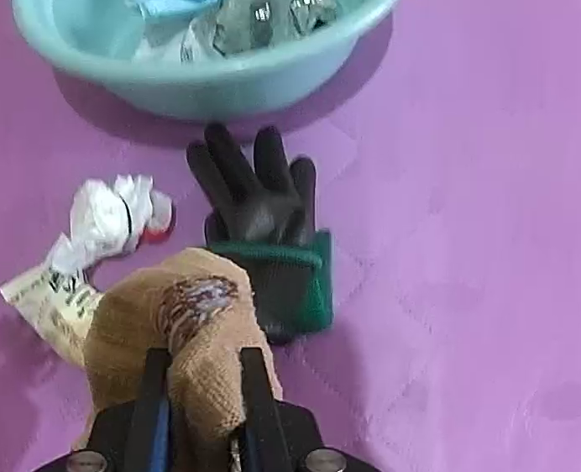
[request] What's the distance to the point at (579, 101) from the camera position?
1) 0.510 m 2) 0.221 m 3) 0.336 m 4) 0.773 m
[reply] 3
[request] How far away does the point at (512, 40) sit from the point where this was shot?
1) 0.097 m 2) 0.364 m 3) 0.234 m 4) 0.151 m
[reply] 2
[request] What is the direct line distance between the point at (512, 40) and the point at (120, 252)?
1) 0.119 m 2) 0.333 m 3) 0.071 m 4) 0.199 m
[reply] 2
